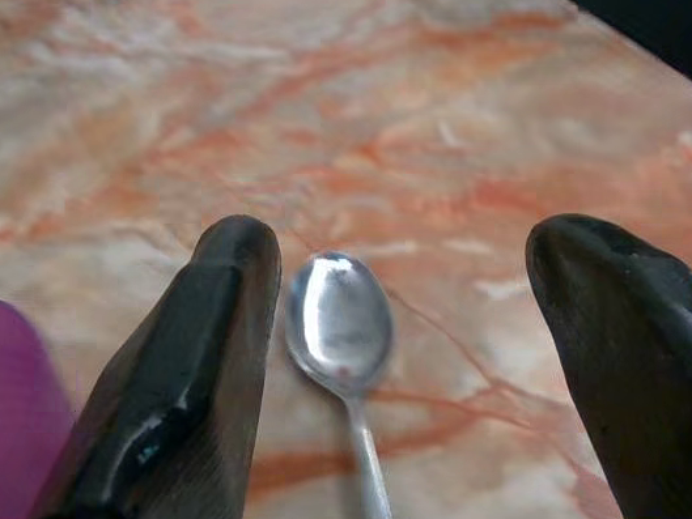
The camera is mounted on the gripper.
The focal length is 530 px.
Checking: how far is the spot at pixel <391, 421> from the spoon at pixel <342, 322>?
Just about 3.9 cm.
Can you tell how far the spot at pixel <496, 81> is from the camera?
34.4 cm from the camera.
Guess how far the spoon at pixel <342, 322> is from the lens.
Around 19.4 cm.
